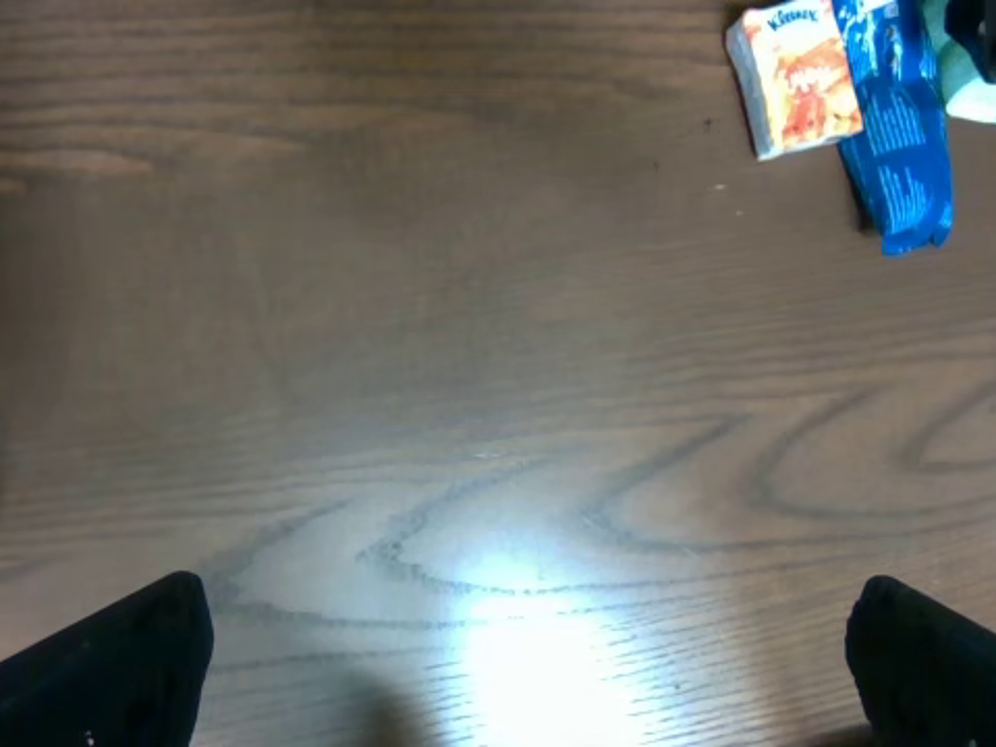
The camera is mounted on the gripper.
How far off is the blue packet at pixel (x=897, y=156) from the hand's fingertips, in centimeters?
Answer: 37.1 cm
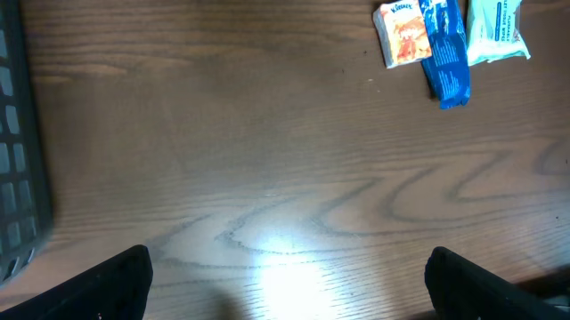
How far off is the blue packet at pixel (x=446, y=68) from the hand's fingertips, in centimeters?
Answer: 35.7 cm
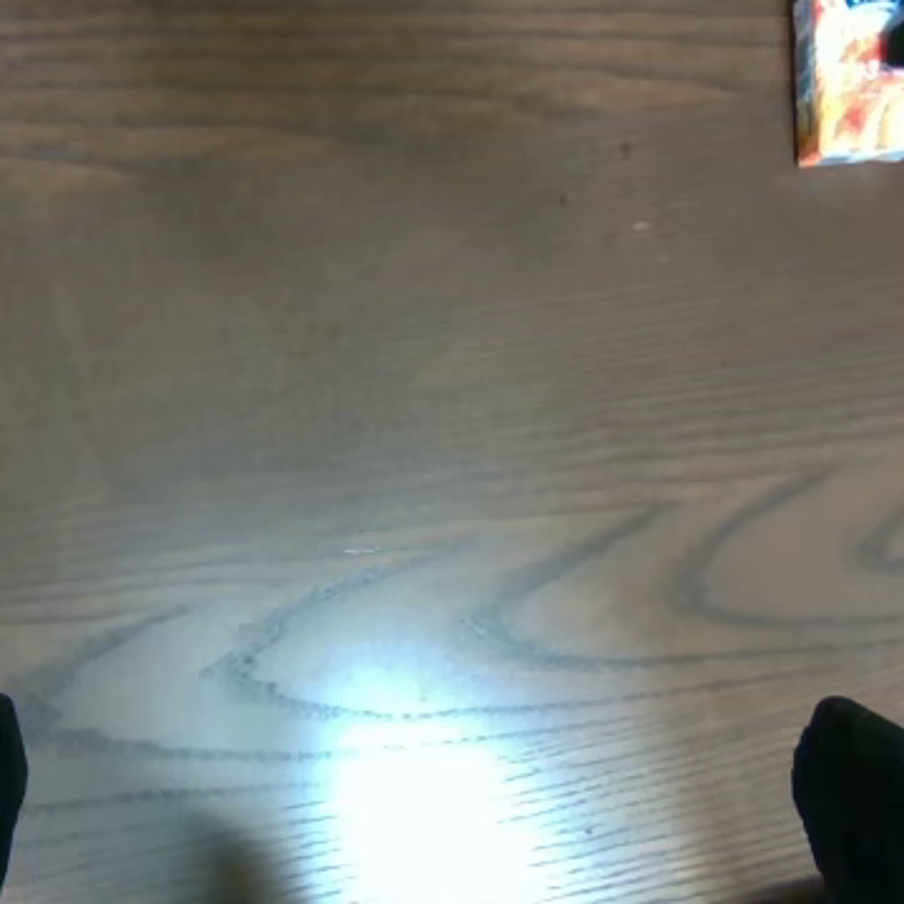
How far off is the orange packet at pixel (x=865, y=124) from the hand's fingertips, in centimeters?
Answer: 38.2 cm
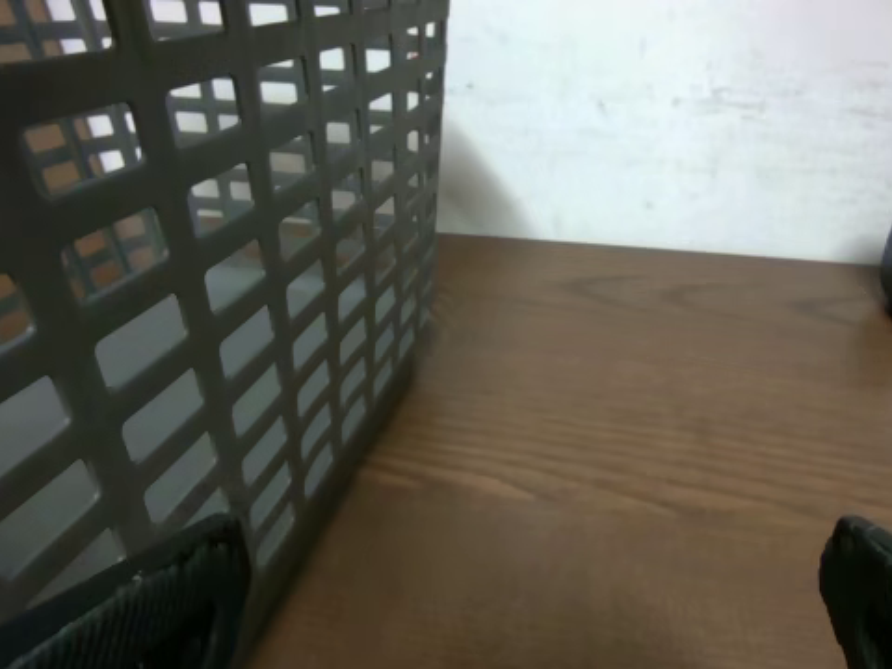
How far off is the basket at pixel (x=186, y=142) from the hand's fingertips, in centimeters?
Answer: 12.8 cm
